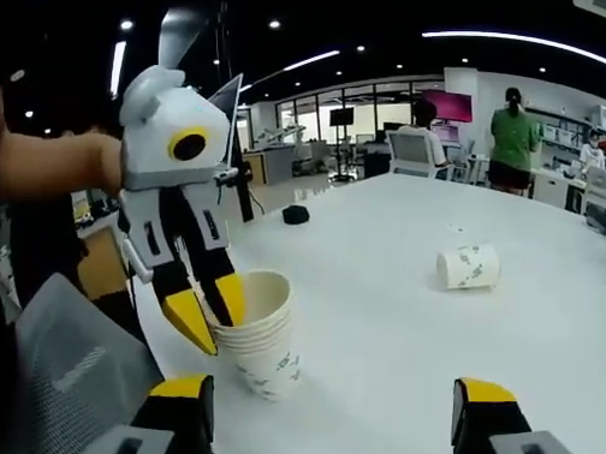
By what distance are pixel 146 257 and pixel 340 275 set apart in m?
0.302

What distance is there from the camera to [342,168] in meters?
5.255

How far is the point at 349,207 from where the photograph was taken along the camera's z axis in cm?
72.6

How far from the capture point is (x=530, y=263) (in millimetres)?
334

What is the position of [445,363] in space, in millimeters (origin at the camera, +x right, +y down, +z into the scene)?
(144, 137, 201)

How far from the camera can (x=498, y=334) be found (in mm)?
214

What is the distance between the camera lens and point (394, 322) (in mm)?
274

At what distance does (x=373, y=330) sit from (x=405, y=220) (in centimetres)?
38.6

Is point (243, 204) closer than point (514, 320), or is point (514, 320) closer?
point (514, 320)

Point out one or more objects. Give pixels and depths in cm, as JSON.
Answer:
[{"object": "single paper cup", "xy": [467, 268], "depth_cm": 28.3}]

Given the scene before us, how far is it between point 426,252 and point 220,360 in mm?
382

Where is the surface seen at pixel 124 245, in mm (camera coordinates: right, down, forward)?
(-122, 8, 141)

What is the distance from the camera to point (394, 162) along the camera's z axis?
2268mm

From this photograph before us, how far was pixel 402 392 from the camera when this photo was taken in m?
0.182

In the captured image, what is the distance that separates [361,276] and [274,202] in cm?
355.9

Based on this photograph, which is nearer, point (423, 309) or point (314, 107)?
point (423, 309)

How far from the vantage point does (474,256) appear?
28.5 cm

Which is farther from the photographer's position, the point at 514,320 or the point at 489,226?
the point at 489,226
